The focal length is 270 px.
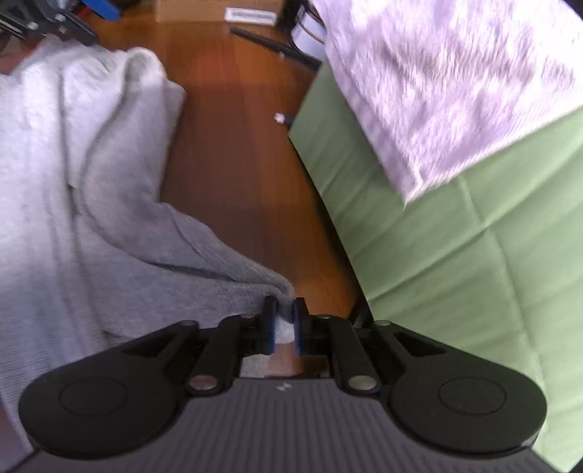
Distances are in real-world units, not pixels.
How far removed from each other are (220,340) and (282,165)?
168 millimetres

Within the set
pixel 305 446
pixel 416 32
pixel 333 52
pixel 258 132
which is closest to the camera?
pixel 305 446

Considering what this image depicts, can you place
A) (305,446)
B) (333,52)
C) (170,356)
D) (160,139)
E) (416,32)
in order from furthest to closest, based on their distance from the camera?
(160,139), (333,52), (416,32), (170,356), (305,446)

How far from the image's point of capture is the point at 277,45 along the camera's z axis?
0.26 meters

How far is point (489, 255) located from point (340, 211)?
107 millimetres

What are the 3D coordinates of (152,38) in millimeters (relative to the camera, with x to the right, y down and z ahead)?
(-156, -237, 226)

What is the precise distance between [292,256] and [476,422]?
6.66 inches

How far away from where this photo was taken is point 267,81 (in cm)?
24.5

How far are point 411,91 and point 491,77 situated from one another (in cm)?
4.2

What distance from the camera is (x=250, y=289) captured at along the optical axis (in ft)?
0.52

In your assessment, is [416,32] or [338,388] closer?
[338,388]

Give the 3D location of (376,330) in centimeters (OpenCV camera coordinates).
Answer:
(3.1, 3.1, 8.7)

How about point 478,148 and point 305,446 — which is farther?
point 478,148

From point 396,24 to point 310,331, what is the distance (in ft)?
0.49

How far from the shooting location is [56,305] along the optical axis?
0.13 meters

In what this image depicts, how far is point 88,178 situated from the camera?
156 mm

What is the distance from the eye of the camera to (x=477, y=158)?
0.09 m

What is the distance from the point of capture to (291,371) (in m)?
0.17

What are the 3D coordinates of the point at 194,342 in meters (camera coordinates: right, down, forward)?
(-0.030, 0.033, 0.082)

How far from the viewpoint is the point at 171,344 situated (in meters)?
0.07

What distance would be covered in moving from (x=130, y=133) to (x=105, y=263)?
99 millimetres

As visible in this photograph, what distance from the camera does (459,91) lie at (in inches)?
3.18

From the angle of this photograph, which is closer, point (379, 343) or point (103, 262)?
point (379, 343)
